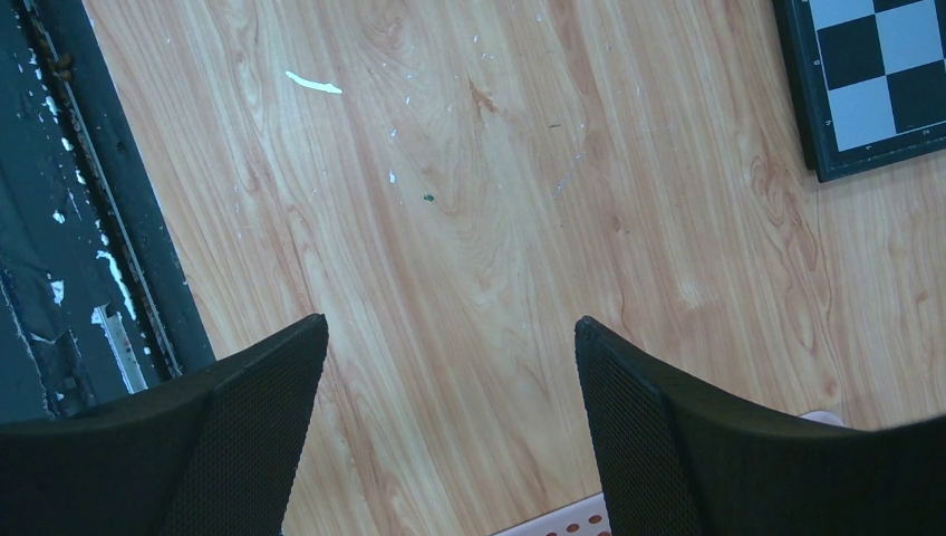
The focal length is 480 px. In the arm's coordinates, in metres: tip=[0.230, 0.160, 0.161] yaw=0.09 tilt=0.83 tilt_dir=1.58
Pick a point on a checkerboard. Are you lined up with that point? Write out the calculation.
Checkerboard: pixel (865, 45)
Going straight down, the gripper lands at: (439, 287)
Offset right in the image ≈ 0.247 m
Offset up in the image ≈ 0.141 m
Image right, in the arm's axes = (cos(yaw), sin(yaw)) = (cos(0.09), sin(0.09)) = (0.996, 0.090)
Image up, in the arm's axes = (-sin(yaw), cos(yaw)) = (-0.090, 0.996)
Move = offset right * image right + offset up * image up = 0.247 * (0.996, 0.090) + 0.141 * (-0.090, 0.996) = (0.233, 0.163) m
Target = tip + move = (0.230, 0.160) + (0.233, 0.163) = (0.463, 0.323) m
Distance to move = sqrt(0.233^2 + 0.163^2) = 0.284 m
Lined up (within 0.02 m)? 0.284 >= 0.02, so no
